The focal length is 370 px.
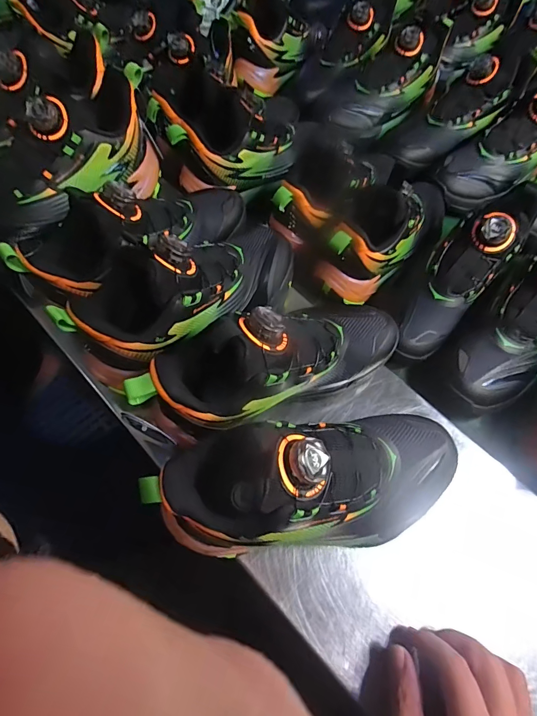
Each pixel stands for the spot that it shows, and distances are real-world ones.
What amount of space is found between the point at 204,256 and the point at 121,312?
0.283 ft

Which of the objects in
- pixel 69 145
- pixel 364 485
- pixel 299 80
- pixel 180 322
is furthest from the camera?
pixel 299 80

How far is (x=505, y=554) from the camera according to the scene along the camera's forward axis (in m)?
0.343

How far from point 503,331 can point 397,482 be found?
209 millimetres

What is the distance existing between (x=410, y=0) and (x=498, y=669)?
3.541 ft

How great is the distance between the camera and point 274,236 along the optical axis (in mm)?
396

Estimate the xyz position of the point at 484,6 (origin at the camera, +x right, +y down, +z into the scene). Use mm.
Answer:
(379, -617, 659)

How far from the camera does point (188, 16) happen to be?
565 mm

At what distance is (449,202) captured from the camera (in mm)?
523

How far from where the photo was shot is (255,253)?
375mm

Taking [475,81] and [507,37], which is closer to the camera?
[475,81]

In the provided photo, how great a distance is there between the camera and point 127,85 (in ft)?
1.323

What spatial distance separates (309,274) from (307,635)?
367mm

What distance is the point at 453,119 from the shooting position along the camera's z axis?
546 millimetres

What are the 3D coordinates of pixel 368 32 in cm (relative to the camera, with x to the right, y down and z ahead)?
(16.3, -53.1, 61.2)

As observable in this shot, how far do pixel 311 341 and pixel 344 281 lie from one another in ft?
0.504

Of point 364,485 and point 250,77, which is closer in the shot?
point 364,485

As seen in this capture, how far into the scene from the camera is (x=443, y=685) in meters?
0.247

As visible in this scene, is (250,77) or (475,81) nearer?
(475,81)

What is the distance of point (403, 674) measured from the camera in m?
0.259

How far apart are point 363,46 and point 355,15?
0.043 meters

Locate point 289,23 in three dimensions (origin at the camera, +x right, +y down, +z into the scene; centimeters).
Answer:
(3.4, -54.3, 61.0)

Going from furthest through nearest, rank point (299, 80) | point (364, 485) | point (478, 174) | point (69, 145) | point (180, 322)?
point (299, 80) > point (478, 174) > point (69, 145) > point (180, 322) > point (364, 485)
